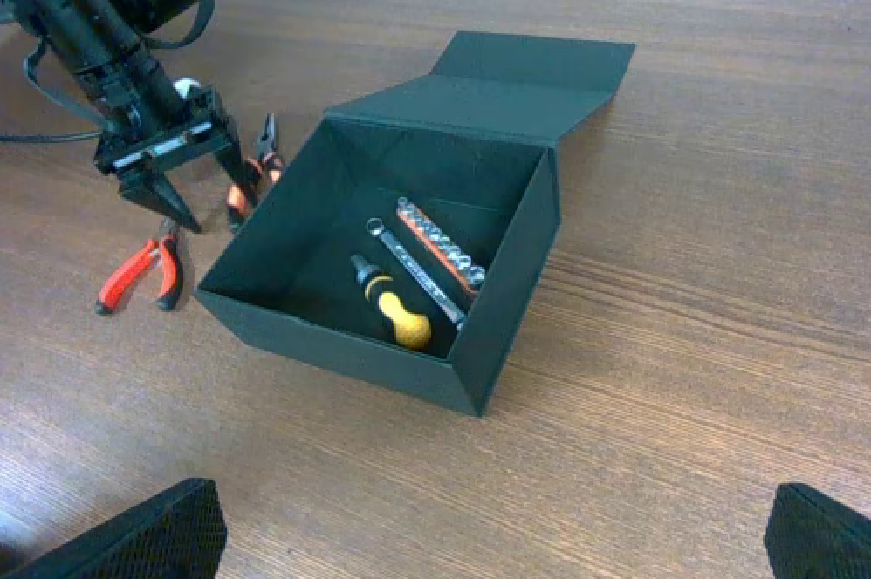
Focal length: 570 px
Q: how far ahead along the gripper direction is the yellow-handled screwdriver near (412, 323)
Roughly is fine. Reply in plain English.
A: Around 0.28 meters to go.
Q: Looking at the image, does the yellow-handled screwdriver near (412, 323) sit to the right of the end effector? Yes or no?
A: no
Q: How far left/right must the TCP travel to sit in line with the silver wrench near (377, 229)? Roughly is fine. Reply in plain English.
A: 0.10 meters to the left or so.
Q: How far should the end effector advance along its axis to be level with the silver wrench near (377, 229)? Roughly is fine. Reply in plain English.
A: I'd say 0.39 meters.
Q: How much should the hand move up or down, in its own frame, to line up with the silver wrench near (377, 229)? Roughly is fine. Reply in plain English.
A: It's 0.07 meters down.
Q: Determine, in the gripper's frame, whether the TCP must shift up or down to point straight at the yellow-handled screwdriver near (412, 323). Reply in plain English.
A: You'd move down.
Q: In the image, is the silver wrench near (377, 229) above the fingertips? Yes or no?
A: Yes.
